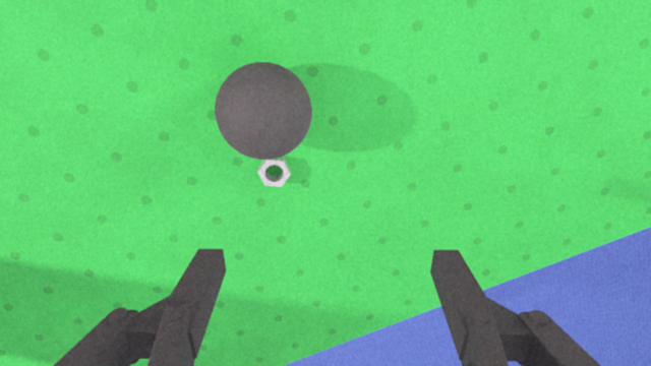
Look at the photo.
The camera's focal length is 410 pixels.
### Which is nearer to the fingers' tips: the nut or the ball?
ball

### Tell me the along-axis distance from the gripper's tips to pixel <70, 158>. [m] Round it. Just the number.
0.13

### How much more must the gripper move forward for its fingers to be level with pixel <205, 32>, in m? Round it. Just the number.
0.15

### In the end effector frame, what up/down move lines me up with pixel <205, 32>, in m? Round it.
0.06 up

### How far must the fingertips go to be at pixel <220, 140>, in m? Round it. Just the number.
0.16

